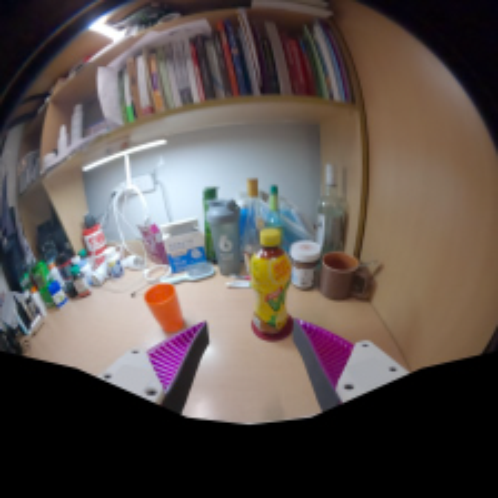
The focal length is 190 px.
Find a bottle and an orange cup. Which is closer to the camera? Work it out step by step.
Bottle: at (270, 267), depth ≈ 29.0 cm
Orange cup: at (172, 314), depth ≈ 36.9 cm
Depths: 29.0 < 36.9
Answer: bottle
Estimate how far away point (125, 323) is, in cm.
39.6
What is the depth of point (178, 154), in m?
0.680
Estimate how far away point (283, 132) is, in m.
0.652
